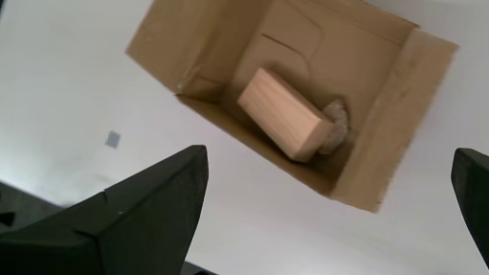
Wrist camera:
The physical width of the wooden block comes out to 6 centimeters.
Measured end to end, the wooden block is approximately 13 centimeters.
